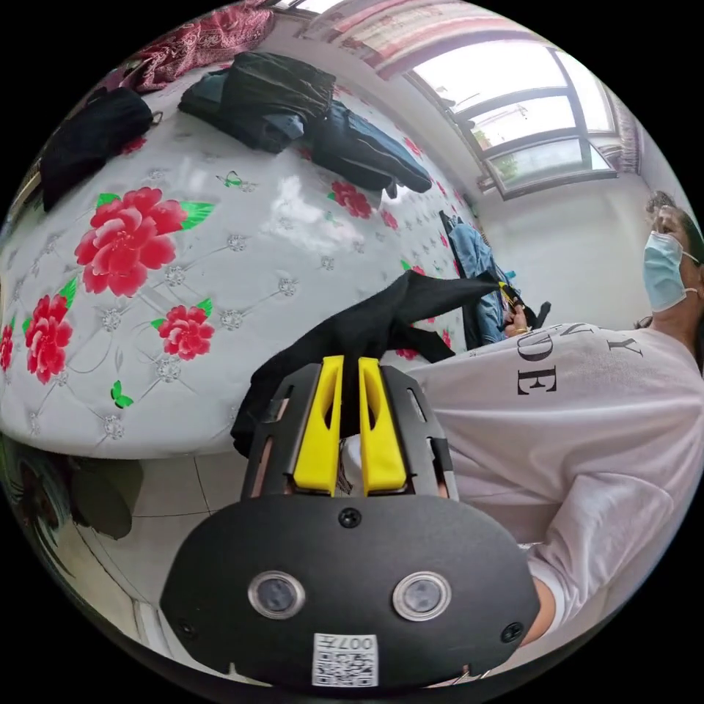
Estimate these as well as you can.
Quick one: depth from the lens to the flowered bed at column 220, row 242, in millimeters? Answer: Looks like 254 mm.
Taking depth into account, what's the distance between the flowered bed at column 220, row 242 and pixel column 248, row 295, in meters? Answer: approx 0.103 m
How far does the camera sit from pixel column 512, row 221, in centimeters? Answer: About 148.2 cm from the camera.
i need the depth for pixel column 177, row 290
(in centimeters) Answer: 21.2 cm or so.
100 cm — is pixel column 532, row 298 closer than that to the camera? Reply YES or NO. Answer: NO
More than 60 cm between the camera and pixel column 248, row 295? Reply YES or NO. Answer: NO
